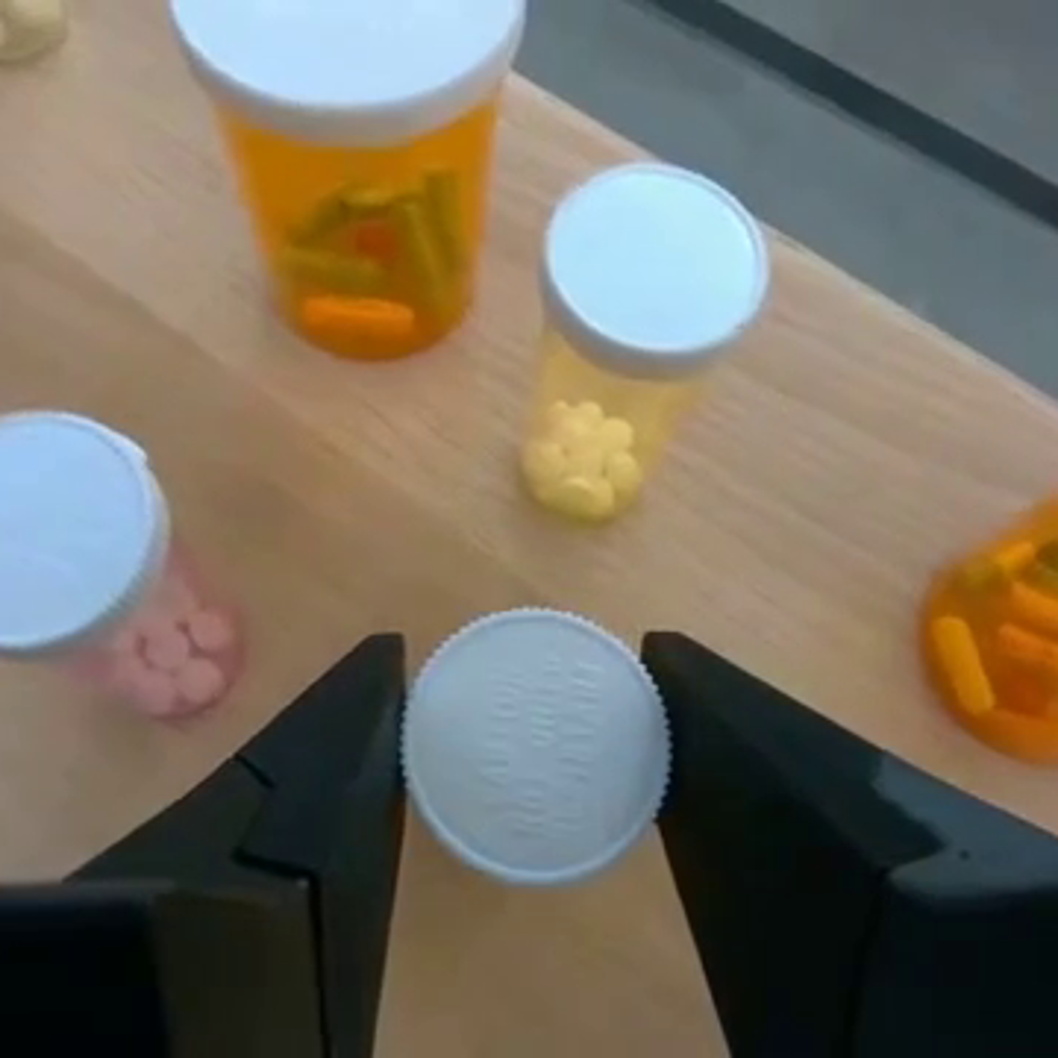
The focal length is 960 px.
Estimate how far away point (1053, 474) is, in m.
0.169
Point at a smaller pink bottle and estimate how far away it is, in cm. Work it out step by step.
Pixel: (45, 574)
Edges: (44, 659), (128, 443)
Apparent size = sqrt((128 - 44)^2 + (659 - 443)^2) = 232 px
Real size ≈ 2.4 cm
Depth = focal length * real size / apparent size = 960 * 2.4 / 232 = 9.9 cm
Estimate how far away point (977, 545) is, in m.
0.164
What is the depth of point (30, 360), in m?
0.172
